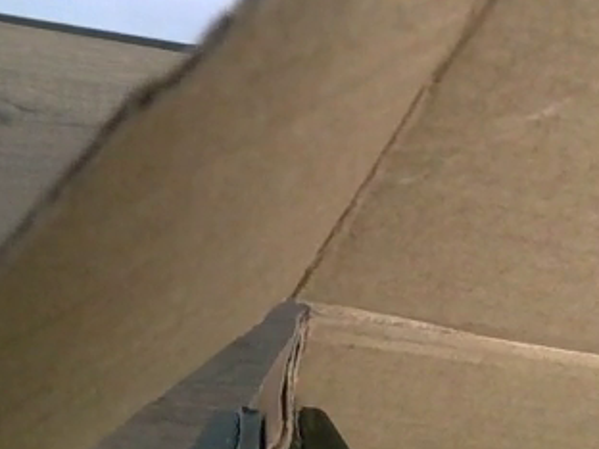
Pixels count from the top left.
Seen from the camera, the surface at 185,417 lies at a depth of 340 millimetres.
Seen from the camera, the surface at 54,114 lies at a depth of 439 millimetres.
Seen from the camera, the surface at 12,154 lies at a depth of 407 millimetres.
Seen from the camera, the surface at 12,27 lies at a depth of 480 millimetres.
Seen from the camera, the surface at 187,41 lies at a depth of 561 millimetres.
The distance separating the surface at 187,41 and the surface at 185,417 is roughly 317 millimetres.
